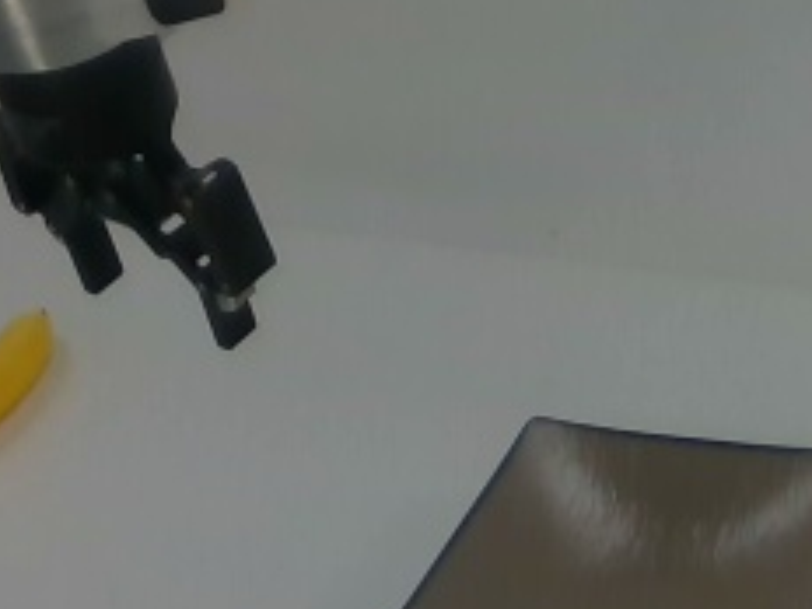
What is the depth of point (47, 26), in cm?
87.9
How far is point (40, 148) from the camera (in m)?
0.933
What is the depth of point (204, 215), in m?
0.939
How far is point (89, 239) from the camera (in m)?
1.041
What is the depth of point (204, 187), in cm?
93.7
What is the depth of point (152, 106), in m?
0.938
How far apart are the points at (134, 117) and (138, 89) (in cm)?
1.3
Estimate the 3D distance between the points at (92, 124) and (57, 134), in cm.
1.7
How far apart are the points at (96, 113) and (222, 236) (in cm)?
7.7
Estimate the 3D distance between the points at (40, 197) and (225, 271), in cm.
13.3
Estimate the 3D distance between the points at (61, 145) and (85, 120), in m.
0.018
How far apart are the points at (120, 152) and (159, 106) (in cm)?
2.7
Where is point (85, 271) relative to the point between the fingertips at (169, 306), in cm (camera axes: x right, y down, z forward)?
-4.3, -1.7, 0.6
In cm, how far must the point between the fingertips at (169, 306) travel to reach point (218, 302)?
5.8
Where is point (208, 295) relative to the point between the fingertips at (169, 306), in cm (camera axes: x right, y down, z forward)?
3.0, -0.3, -5.4
